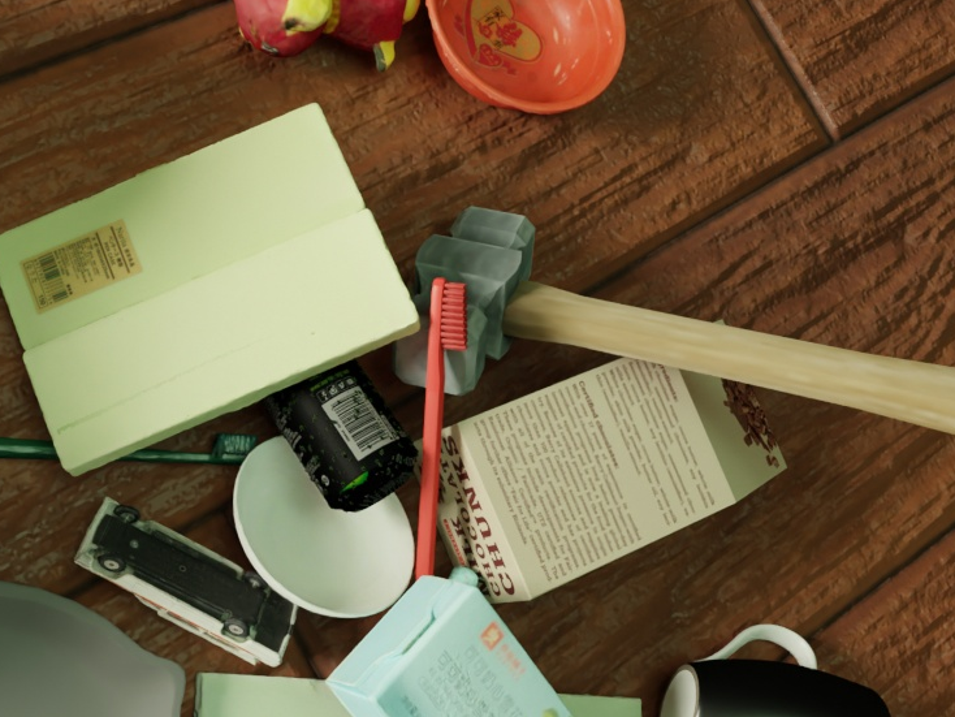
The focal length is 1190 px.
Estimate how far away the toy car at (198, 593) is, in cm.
58.7
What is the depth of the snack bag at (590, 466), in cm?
66.2
